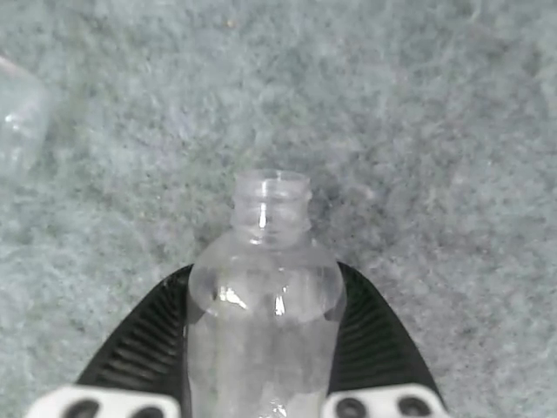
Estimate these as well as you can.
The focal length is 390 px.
Of the point at (84,340) and the point at (14,54), the more distant from the viewpoint is the point at (84,340).
The straight-line distance between the point at (295,122) and the point at (176,36) is 38 mm.
From the lens, the point at (176,36) is about 103 mm away.
